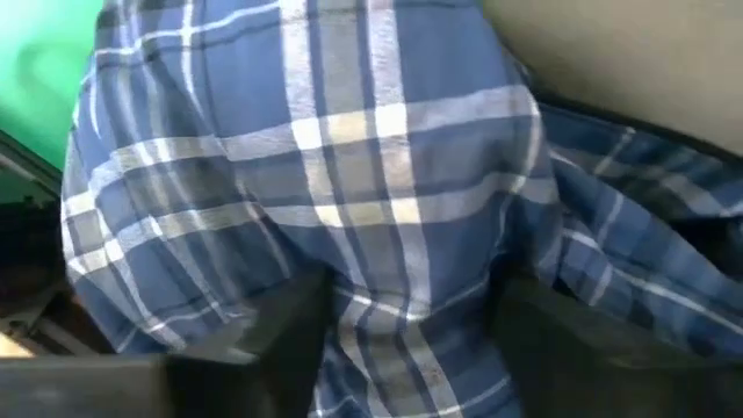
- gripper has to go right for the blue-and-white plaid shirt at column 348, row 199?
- No.
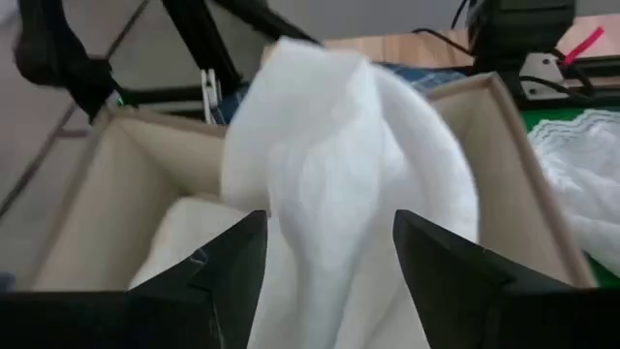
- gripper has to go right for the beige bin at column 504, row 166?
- Yes.
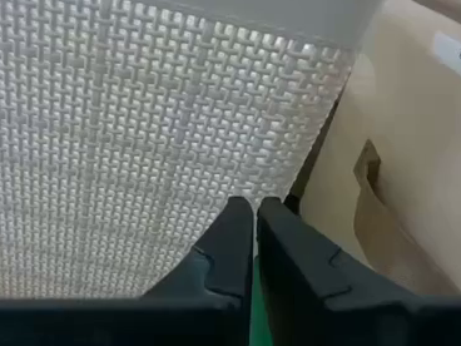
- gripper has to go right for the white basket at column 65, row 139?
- No.
